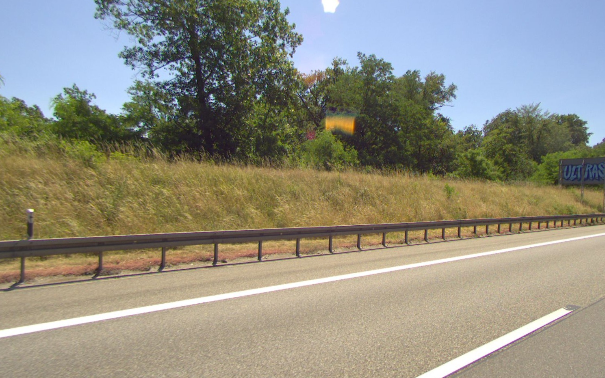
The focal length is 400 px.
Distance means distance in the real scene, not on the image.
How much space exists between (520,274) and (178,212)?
9584 millimetres

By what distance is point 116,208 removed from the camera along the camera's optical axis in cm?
1130

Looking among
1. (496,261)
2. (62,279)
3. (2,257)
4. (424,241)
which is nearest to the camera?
(2,257)

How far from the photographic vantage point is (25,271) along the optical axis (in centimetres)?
768

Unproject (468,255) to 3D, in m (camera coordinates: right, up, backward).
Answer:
(4.86, -1.88, -11.66)

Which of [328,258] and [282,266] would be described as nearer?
[282,266]

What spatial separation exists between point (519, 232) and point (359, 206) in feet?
29.3

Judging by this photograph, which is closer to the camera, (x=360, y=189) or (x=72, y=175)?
(x=72, y=175)

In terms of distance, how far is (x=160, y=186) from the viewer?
43.5ft

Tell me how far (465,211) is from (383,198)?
5.14m

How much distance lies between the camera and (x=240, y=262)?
10.1m

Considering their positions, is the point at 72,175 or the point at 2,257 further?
the point at 72,175

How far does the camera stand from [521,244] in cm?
1412

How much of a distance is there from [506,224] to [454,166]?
3103cm

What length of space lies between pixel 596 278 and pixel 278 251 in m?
7.52

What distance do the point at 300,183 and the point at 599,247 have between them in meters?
10.9

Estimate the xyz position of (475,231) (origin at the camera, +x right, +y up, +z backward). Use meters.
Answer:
(8.06, -1.89, -18.62)

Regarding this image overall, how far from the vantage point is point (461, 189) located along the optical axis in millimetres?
24045

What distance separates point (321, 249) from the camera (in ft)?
40.7

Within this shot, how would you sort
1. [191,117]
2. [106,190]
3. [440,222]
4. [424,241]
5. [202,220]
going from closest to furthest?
[106,190] → [202,220] → [424,241] → [440,222] → [191,117]

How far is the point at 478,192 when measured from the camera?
88.9 feet

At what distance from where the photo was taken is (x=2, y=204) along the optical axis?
1009 cm

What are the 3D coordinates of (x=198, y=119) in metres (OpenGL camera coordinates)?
(-7.18, 4.62, -28.11)
